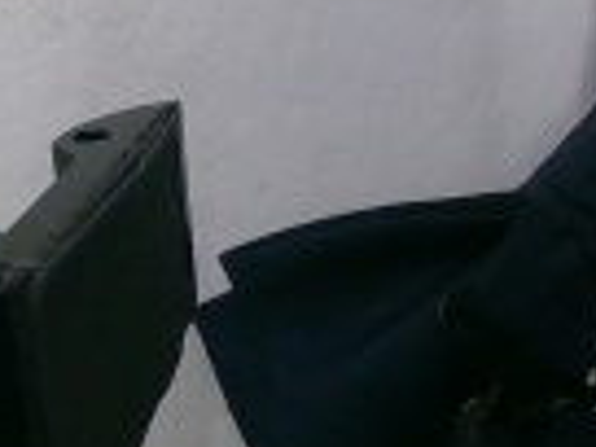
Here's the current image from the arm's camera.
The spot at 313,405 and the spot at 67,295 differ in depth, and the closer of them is the spot at 67,295.
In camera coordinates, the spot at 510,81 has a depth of 0.13 meters.
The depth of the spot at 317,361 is 0.13 meters.
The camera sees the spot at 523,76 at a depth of 0.13 meters.
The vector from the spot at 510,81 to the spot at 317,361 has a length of 0.05 meters.
